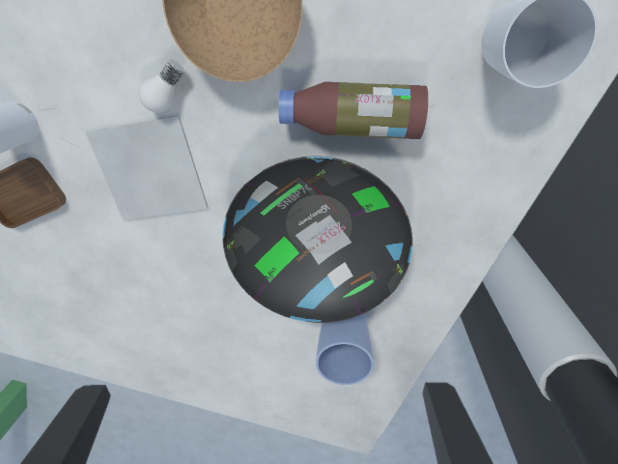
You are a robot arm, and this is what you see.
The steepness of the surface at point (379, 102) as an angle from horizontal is 28 degrees.
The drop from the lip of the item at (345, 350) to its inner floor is 6 centimeters.
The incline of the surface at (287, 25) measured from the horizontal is 51 degrees.
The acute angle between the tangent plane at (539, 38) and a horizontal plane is 0 degrees.
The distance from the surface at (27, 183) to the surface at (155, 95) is 21 centimeters.
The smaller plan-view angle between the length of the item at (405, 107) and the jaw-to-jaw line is 2 degrees.
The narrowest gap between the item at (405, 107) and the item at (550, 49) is 5 centimeters.
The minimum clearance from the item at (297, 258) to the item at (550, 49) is 13 centimeters.
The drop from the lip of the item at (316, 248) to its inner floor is 5 centimeters.
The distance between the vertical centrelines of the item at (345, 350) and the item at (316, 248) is 14 centimeters.
